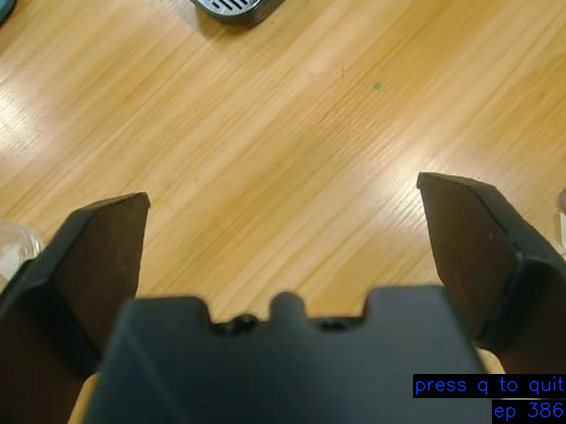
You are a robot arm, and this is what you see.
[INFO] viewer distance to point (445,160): 0.292 metres
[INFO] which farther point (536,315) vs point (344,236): point (344,236)
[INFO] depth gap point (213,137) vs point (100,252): 0.217 metres
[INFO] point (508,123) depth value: 0.293 metres
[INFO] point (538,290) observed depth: 0.073 metres
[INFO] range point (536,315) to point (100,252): 0.103 metres
